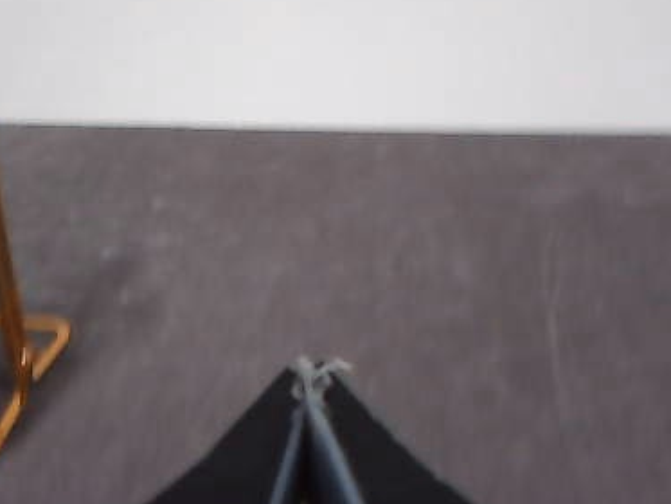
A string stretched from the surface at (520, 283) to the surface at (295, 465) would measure 40.8cm.
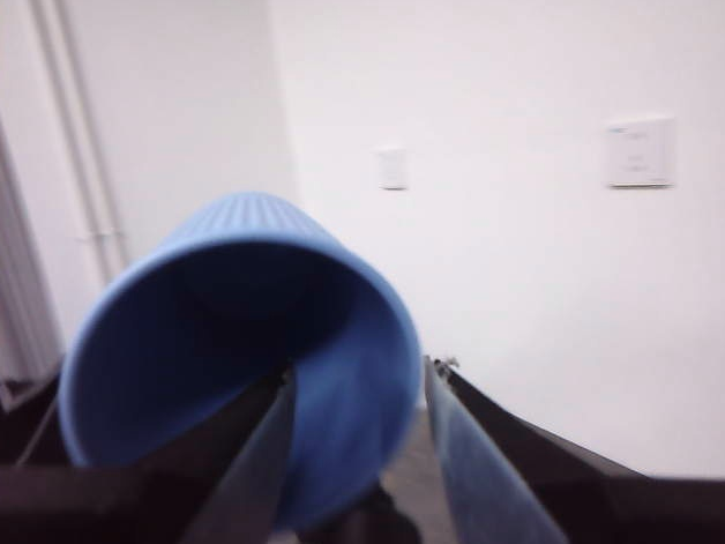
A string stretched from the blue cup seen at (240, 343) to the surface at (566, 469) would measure 12.9cm.
